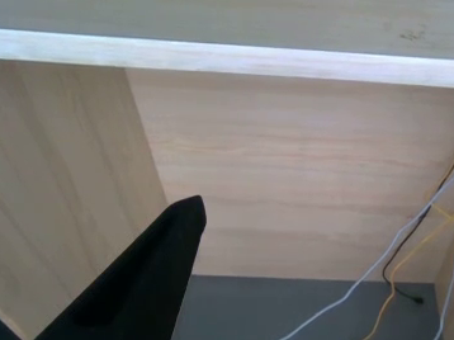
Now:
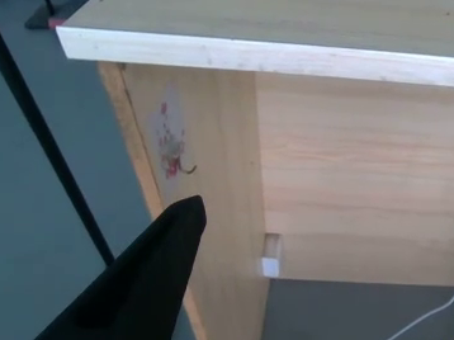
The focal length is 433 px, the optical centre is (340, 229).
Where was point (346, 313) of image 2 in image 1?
[263, 309]
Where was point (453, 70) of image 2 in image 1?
out of view
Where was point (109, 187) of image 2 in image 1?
hidden
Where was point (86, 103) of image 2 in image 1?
hidden
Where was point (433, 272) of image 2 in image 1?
[351, 267]
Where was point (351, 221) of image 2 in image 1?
[257, 215]
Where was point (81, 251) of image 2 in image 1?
hidden
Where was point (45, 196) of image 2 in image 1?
out of view
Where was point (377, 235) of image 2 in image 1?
[285, 229]
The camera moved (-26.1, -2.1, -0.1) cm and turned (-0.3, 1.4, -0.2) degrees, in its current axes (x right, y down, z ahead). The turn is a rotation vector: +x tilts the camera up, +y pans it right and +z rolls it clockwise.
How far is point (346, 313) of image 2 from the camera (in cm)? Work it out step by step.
In image 1: (263, 309)
Lens distortion: small
With the camera's turn undone = (263, 309) rotated by (0.3, -1.4, 0.2) degrees = (252, 307)
Disparity in x = 252 - 346 = -94 px
Pixels from centre = 252 - 340 = -88 px
Depth = (focal length * move right - pixels from centre * move ahead) / disparity = (433 * (-26.1) - (-88) * (-0.1)) / (-94) = (-11301.3 - 8.8) / (-94) = -11310.1 / (-94) = 120.3 cm
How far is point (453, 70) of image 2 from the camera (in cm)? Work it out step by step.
In image 1: out of view, so can't triangulate
Depth ~ 23.3 cm
